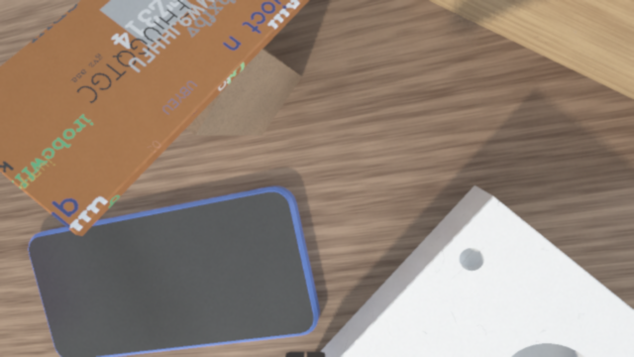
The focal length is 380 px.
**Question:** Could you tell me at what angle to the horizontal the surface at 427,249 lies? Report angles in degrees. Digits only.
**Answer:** 90

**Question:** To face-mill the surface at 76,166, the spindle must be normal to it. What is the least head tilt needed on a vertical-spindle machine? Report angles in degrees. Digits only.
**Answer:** 27

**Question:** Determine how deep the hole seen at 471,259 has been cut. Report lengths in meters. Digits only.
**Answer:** 0.005

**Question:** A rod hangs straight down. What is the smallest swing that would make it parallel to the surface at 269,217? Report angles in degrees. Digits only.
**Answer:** 90

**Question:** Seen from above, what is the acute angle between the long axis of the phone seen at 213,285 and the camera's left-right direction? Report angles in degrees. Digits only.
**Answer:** 12

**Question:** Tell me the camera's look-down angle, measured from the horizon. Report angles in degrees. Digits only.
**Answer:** 78

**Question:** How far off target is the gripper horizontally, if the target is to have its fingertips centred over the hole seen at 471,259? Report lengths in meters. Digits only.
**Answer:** 0.058

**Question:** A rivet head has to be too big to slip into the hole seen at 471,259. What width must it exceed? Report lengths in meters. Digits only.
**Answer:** 0.009

